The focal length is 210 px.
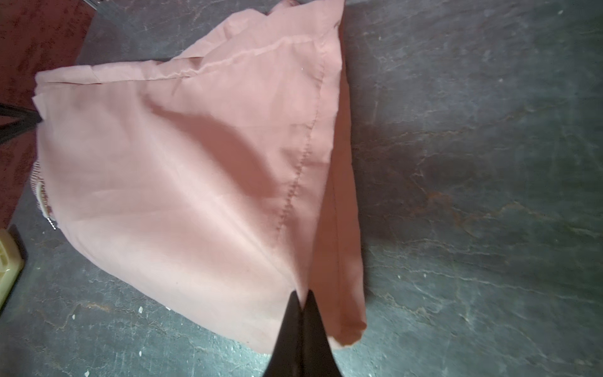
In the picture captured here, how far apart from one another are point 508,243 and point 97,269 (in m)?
0.481

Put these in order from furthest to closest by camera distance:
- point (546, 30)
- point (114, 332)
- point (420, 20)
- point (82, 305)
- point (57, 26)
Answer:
point (57, 26) > point (82, 305) > point (114, 332) > point (420, 20) > point (546, 30)

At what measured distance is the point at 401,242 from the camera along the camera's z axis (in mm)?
177

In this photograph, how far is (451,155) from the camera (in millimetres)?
175

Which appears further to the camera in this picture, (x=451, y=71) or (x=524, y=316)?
(x=451, y=71)

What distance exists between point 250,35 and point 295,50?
56mm

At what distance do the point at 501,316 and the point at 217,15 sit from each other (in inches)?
17.98

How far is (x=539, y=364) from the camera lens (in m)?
0.138

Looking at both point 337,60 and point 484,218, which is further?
point 337,60

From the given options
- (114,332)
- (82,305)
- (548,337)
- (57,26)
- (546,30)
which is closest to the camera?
(548,337)

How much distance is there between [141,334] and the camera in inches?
10.17

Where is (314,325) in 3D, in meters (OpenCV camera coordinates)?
(0.004, 0.043, 0.073)

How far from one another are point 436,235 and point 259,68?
0.218 m

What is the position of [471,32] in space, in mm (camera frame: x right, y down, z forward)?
(150, -129, 186)

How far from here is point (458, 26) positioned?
0.191 metres

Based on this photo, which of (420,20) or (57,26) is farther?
(57,26)

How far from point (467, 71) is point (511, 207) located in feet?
0.360

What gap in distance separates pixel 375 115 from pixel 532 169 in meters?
0.119

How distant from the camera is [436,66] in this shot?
7.54 inches

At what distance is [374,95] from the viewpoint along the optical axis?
0.207 meters

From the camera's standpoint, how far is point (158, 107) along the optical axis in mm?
258

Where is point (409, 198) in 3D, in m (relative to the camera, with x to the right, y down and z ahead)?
(0.091, 0.008, 0.180)

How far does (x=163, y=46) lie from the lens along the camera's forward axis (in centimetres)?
35.8
